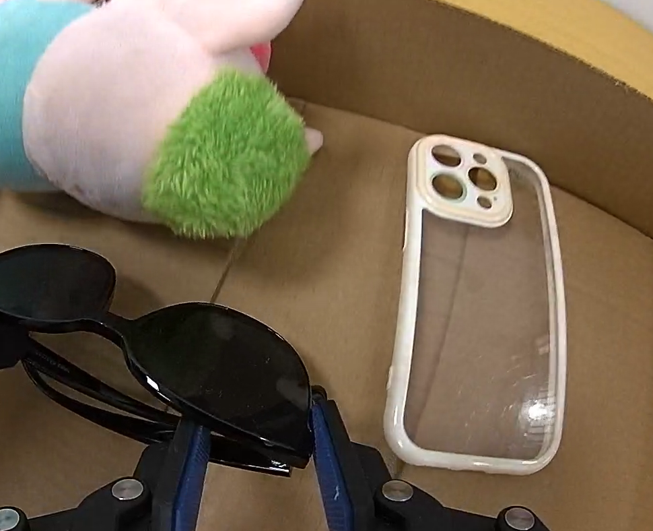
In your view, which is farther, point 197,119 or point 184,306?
point 184,306

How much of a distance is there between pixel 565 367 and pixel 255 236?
0.460 feet

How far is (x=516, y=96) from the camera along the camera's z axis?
164mm

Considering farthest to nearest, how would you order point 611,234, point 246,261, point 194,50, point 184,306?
1. point 611,234
2. point 246,261
3. point 184,306
4. point 194,50

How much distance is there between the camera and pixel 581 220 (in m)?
0.191

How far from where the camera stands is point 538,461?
129 millimetres

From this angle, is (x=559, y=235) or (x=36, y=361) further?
(x=559, y=235)

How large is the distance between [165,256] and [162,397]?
8.2cm

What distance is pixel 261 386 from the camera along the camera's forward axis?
117mm

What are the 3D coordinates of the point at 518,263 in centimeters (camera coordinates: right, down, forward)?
(8.3, -0.2, 16.6)

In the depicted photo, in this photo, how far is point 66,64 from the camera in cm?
10.5

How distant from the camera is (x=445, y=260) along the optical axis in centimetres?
16.6

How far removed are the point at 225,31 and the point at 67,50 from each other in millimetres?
54

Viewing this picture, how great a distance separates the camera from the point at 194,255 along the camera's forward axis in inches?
6.56

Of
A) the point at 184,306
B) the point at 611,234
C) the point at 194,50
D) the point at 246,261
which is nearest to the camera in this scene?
the point at 194,50

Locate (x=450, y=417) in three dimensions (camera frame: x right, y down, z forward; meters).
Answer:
(0.047, 0.053, 0.139)

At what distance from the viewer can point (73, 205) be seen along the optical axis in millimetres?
174

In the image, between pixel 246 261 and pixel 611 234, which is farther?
pixel 611 234

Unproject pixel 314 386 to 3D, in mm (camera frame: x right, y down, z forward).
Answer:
(-4, 43, 143)

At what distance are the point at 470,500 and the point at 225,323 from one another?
0.112 meters

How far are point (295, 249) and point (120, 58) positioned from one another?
0.100m

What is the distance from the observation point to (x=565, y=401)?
0.149 m

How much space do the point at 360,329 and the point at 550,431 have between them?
0.287ft
